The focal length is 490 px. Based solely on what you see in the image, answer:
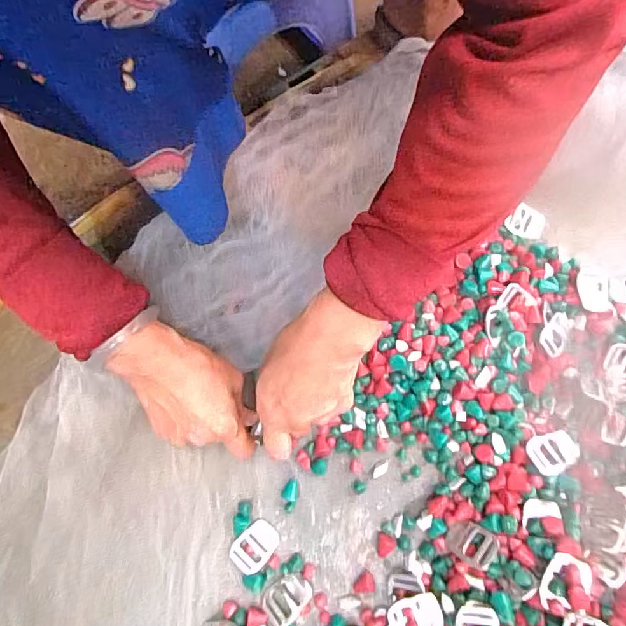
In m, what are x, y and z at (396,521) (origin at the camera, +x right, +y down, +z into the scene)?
(0.069, 0.172, 0.401)

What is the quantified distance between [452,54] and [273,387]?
0.235 m

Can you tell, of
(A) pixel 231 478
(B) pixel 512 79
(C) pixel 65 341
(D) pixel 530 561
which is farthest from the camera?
(A) pixel 231 478

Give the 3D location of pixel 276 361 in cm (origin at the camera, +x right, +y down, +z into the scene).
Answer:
(-2.6, 3.4, 34.9)

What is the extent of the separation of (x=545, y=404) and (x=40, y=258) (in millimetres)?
404

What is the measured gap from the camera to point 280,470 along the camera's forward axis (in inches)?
16.34

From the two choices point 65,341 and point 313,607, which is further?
point 313,607

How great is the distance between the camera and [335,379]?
351 millimetres

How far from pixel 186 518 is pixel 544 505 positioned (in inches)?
11.24

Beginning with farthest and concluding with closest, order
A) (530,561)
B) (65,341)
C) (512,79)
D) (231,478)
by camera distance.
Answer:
1. (231,478)
2. (530,561)
3. (65,341)
4. (512,79)

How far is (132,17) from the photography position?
19.9cm

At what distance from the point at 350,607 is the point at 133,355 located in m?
0.259

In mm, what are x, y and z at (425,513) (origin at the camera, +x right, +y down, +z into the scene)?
(92, 165, 399)

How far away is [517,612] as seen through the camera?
1.162 feet

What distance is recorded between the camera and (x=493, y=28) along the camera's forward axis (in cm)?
20.8

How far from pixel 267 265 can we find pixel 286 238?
2.3cm

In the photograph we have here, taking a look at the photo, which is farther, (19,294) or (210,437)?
(210,437)

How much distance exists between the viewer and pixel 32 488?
1.188 ft

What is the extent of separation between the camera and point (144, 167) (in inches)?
9.23

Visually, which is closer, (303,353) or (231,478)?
(303,353)

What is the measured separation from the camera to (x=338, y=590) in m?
0.388

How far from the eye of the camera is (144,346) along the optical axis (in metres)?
0.345

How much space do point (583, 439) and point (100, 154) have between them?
0.673 m
